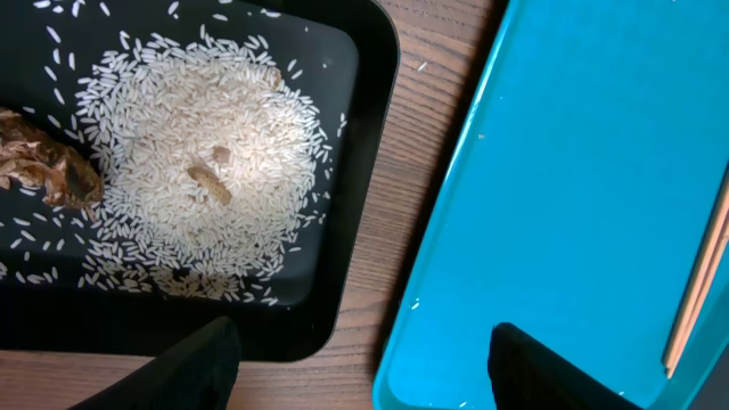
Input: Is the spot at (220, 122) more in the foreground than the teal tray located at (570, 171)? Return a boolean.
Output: true
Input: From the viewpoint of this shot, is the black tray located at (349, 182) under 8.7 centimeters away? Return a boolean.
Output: false
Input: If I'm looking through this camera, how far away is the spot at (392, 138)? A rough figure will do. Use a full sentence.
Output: The distance between the lens and the spot at (392, 138) is 22 centimeters.
